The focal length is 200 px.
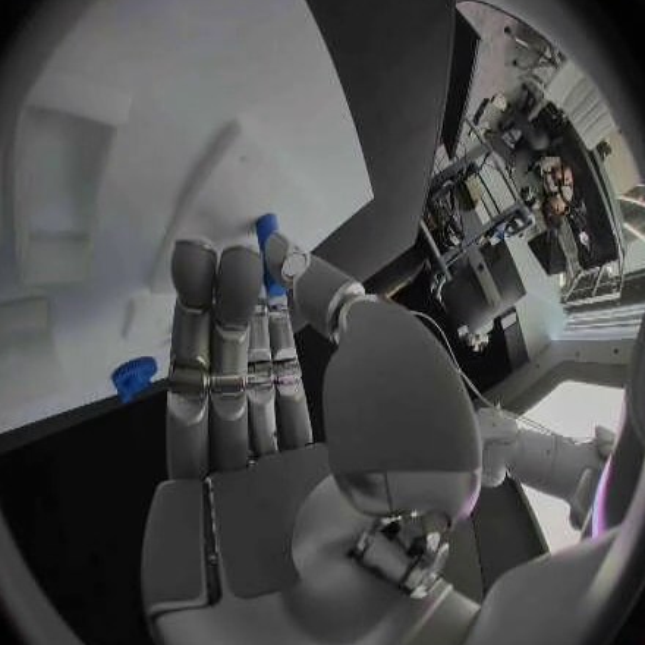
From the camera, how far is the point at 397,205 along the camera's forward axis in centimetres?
24.8

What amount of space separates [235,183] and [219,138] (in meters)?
0.027

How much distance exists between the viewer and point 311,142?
100 millimetres

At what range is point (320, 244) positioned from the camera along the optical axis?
23.2cm

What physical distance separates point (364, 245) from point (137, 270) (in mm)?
310

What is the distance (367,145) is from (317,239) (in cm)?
9.9

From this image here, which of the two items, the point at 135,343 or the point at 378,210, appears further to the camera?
the point at 378,210

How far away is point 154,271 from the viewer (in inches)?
4.01

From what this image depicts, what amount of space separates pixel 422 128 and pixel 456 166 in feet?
3.386

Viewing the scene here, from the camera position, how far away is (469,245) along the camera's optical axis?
865 mm

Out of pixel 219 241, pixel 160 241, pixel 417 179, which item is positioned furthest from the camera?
pixel 417 179

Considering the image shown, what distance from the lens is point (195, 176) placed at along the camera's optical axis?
7.5cm

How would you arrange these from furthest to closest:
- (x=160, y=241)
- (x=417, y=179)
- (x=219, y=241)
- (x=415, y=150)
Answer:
(x=417, y=179) > (x=415, y=150) > (x=219, y=241) > (x=160, y=241)

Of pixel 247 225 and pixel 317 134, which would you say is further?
pixel 247 225

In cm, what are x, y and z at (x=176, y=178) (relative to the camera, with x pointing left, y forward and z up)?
(6.8, 6.8, 5.6)

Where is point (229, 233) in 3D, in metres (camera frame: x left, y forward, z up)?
(0.064, 0.122, 0.050)

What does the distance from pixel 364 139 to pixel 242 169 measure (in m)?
0.090

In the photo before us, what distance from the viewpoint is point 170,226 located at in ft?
0.283

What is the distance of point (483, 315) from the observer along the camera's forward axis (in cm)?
91.4

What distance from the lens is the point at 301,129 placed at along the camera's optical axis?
89mm

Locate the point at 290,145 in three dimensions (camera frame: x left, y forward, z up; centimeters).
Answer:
(1.7, 9.5, 8.1)

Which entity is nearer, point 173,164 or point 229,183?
point 173,164
